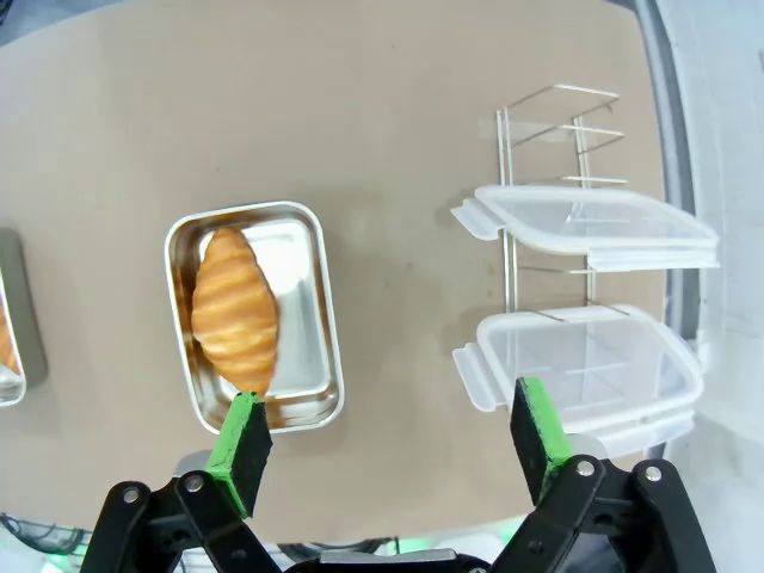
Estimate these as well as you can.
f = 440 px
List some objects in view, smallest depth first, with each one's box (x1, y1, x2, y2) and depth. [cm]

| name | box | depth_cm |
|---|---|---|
| clear plastic lid | [451, 185, 719, 271] | 26.4 |
| clear plastic lid | [454, 306, 703, 433] | 32.4 |
| croissant | [191, 229, 278, 396] | 33.2 |
| metal tray | [0, 229, 48, 407] | 33.5 |
| white wire rack | [495, 84, 628, 312] | 39.6 |
| metal tray | [165, 202, 344, 433] | 39.6 |

